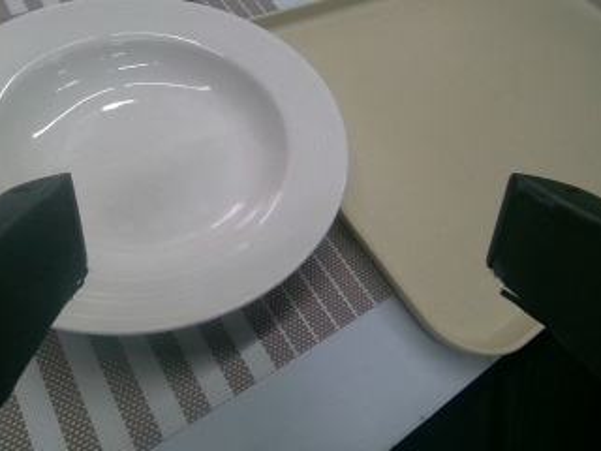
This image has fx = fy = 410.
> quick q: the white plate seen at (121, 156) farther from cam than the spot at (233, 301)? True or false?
true
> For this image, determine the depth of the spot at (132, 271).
18.4 centimeters
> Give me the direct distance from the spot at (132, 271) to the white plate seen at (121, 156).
7.2 centimeters
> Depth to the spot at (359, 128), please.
27.2 centimeters
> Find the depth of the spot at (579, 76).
35.3 centimeters
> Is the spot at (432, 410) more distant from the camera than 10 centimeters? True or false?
true
